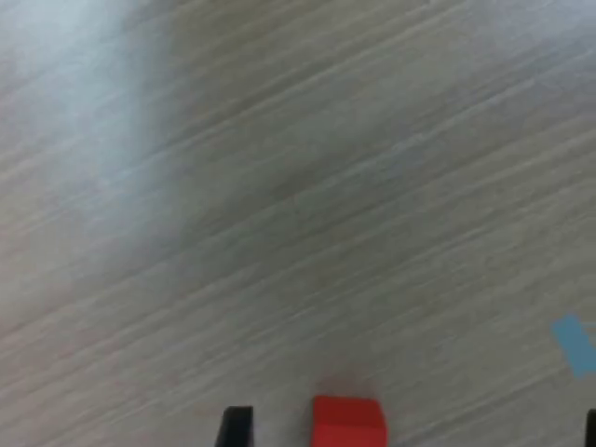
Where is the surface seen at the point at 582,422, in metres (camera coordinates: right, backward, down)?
(0.110, -0.222, 0.076)

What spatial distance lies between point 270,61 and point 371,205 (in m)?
0.066

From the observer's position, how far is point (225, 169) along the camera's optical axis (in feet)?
0.715

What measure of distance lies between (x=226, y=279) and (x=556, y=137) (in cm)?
13.5

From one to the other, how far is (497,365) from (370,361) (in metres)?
0.049

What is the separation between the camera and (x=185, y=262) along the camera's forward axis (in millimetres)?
221

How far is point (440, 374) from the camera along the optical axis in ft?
0.729

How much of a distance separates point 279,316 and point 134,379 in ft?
0.206

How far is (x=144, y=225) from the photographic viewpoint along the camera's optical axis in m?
0.221

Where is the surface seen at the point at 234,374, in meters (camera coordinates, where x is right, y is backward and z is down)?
(-0.025, -0.225, 0.059)

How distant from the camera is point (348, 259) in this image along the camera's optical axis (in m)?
0.219

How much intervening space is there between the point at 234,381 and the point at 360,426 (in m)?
0.055

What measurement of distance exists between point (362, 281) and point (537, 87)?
0.097 m

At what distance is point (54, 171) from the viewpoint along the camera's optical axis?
22.0 cm

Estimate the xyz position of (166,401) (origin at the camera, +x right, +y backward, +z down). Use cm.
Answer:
(-5.2, -22.6, 7.0)

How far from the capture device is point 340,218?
218 mm

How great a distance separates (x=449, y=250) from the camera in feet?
0.715

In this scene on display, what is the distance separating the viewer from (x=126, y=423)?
22.7cm
